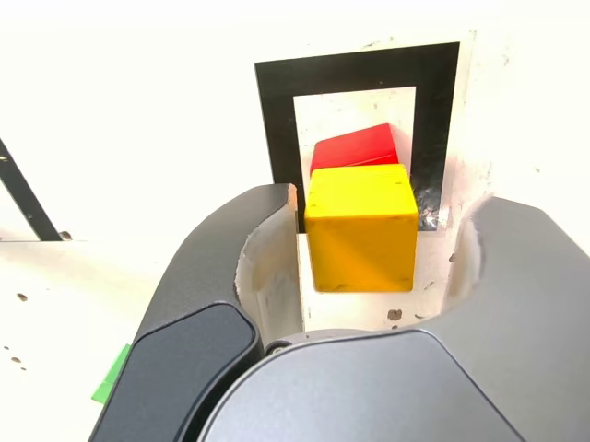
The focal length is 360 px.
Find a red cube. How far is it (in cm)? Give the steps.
Pixel: (354, 148)
Opposite edges: (313, 151), (395, 143)
Span in the image = √((395 − 313)² + (151 − 143)²) = 82 px
Real span ≈ 4.2 cm
Distance = focal length × real span / span in the image = 360 × 4.2 / 82 = 18.4 cm
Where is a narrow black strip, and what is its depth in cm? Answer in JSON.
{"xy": [23, 198], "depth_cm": 25.2}
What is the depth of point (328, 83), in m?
0.181
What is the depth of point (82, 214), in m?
0.253
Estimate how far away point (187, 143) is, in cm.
21.0
